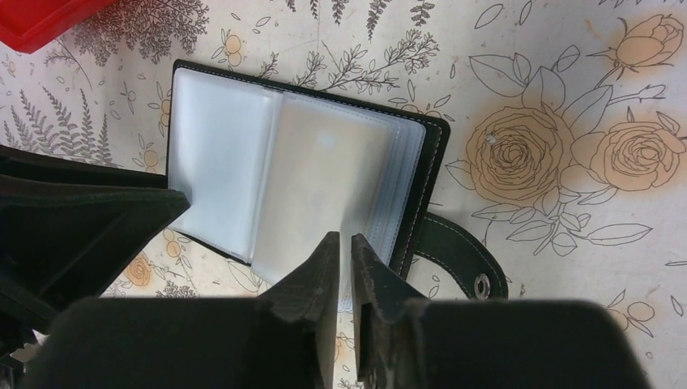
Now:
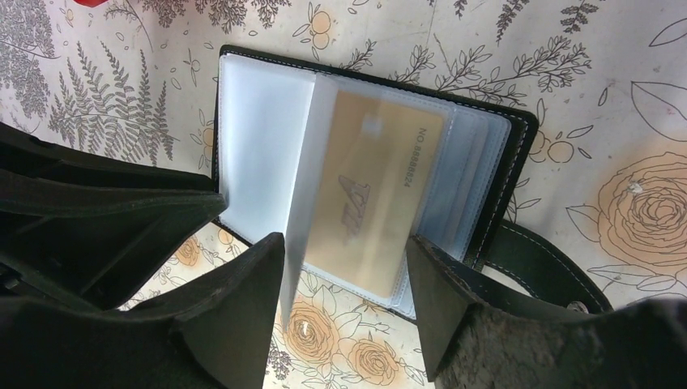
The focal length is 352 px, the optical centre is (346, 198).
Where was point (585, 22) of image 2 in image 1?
[428, 16]
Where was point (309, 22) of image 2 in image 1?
[223, 45]
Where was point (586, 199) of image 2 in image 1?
[458, 155]
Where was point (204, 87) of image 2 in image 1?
[141, 114]
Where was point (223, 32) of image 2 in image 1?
[152, 63]
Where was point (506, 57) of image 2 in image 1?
[378, 50]
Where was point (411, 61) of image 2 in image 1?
[307, 65]
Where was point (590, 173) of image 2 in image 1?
[456, 133]
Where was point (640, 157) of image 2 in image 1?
[488, 114]
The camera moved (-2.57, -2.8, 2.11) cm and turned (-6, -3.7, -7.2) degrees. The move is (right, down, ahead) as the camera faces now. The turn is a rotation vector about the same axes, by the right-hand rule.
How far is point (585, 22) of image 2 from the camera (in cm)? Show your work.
Match in image 1: (428, 16)
Lens distortion: small
With the camera's turn undone = (428, 16) rotated by (6, 3.7, 7.2) degrees = (485, -23)
Parallax in x = 485 - 585 = -100 px
Pixels from centre = 485 - 346 = 139 px
Depth = (focal length × move right - pixels from centre × move ahead) / parallax = (352 × (-2.57) - 139 × 2.11) / (-100) = (-904.64 - 293.29) / (-100) = -1197.93 / (-100) = 12.0 cm
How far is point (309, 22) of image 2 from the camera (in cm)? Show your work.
Match in image 1: (223, 45)
Lens distortion: small
With the camera's turn undone = (223, 45) rotated by (6, 3.7, 7.2) degrees = (265, -11)
Parallax in x = 265 - 309 = -44 px
Pixels from centre = 265 - 346 = -81 px
Depth = (focal length × move right - pixels from centre × move ahead) / parallax = (352 × (-2.57) - (-81) × 2.11) / (-44) = (-904.64 - (-170.91)) / (-44) = -733.73 / (-44) = 16.7 cm
